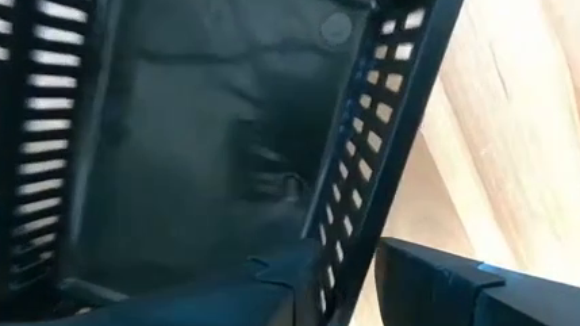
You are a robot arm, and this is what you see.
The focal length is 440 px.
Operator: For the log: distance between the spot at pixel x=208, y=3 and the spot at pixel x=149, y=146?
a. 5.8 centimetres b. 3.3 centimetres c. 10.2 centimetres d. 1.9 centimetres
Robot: a
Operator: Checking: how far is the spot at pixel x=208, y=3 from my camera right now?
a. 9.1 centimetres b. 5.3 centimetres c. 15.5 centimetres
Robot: c
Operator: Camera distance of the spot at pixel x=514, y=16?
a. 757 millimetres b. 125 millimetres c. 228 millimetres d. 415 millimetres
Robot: b
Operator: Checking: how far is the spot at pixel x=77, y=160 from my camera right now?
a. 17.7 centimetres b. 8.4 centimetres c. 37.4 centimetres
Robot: a
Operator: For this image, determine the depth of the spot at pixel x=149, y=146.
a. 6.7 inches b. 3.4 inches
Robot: a
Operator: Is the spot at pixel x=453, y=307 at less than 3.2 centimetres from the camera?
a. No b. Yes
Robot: a
